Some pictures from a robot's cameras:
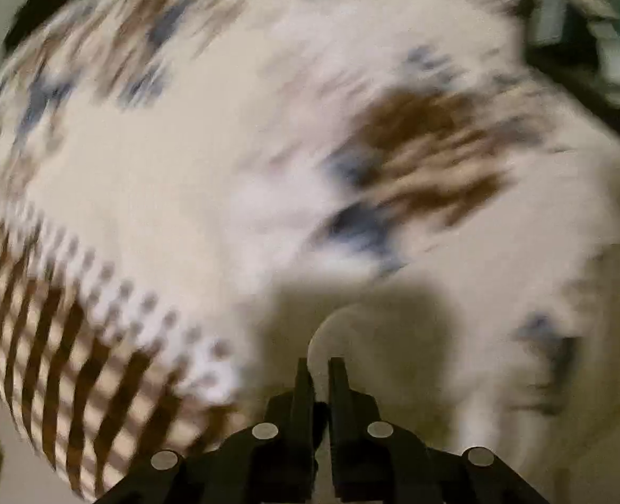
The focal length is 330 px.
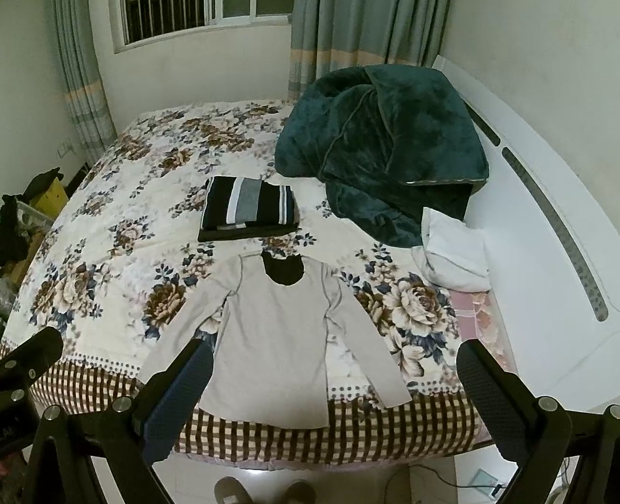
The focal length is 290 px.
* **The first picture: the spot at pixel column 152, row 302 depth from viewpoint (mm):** 202
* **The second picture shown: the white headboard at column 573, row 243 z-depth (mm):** 430
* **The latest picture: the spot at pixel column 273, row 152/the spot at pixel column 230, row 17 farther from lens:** spot at pixel column 230, row 17
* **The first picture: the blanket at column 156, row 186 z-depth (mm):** 217
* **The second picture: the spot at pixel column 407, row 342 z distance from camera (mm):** 646
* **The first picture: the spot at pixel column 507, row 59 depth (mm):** 298
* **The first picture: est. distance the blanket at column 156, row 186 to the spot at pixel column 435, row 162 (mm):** 212
